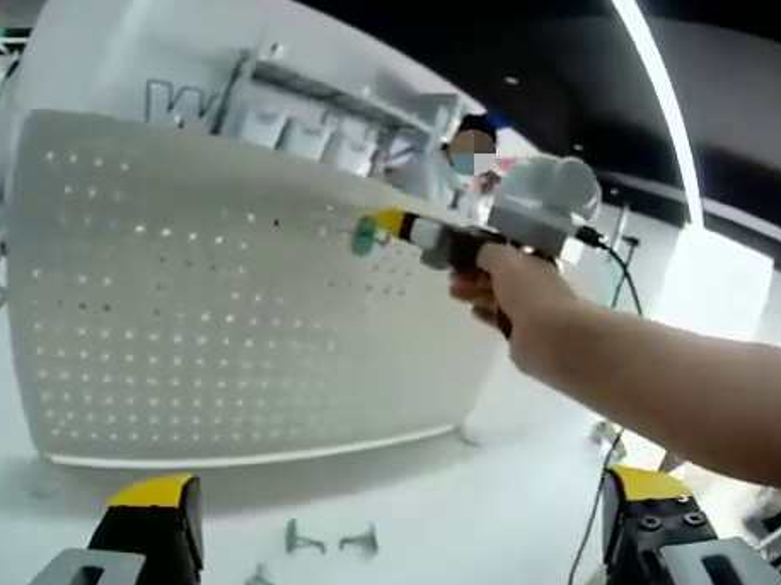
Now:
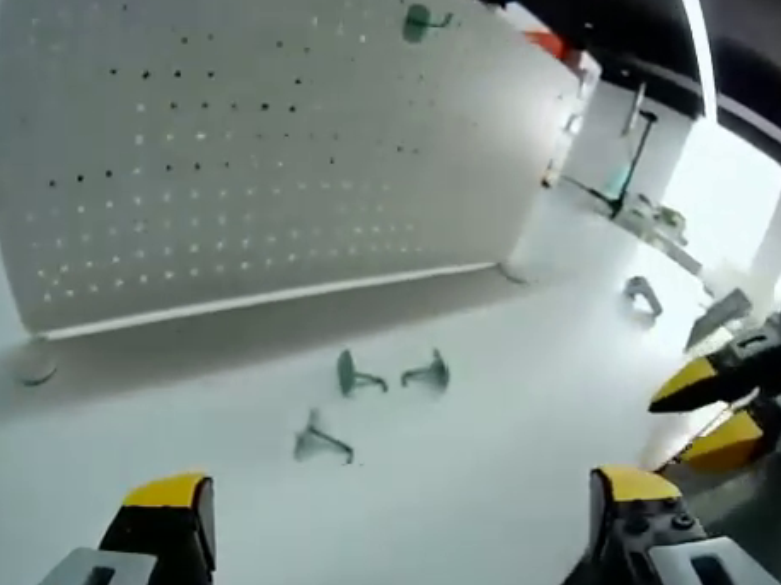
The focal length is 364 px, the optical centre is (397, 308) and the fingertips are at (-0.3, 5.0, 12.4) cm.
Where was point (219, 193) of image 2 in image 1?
[196, 362]
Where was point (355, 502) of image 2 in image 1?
out of view
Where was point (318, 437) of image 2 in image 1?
[263, 584]
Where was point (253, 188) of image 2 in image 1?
[225, 360]
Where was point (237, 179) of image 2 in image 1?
[211, 352]
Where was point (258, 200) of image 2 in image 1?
[229, 372]
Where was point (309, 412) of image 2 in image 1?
[256, 565]
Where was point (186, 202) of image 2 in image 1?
[169, 366]
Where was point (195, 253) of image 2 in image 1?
[176, 407]
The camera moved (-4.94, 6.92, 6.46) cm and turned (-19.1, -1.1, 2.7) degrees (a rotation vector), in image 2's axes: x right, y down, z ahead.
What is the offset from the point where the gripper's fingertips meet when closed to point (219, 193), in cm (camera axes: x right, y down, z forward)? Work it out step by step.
Match in image 1: (196, 362)
Lens distortion: too large to triangulate
Estimated depth ≈ 27.6 cm
Right of the camera ≈ -15.4 cm
Down from the camera ≈ -9.9 cm
From the fingertips = (right, down, depth) − fingertips = (-15.4, -9.9, 27.6) − (-0.3, 5.0, 12.4) = (-15.1, -14.9, 15.2) cm
Between the fingers? no
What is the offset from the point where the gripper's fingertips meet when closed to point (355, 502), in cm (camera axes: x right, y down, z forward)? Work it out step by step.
Match in image 1: out of view, so can't triangulate
Estimated depth ≈ 22.6 cm
Right of the camera ≈ -2.9 cm
Down from the camera ≈ 13.5 cm
From the fingertips = (right, down, depth) − fingertips = (-2.9, 13.5, 22.6) − (-0.3, 5.0, 12.4) = (-2.6, 8.5, 10.2) cm
Between the fingers? no
